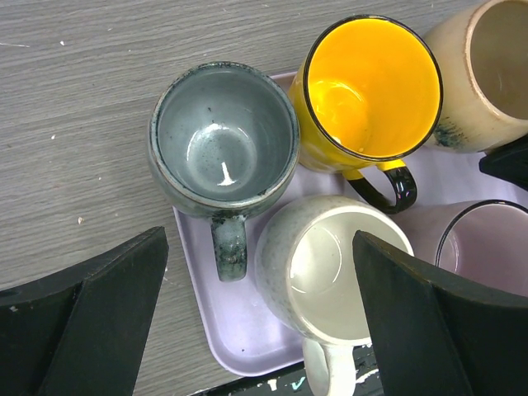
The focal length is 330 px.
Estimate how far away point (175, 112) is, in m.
0.185
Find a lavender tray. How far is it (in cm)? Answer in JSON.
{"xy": [250, 342], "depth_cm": 25.3}
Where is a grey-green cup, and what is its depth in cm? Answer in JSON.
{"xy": [224, 128], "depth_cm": 24.5}
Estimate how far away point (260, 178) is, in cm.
23.7
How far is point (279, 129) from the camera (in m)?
0.200
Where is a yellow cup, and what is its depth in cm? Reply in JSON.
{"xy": [365, 91], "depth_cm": 25.9}
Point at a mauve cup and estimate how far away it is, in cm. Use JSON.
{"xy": [473, 239], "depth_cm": 25.7}
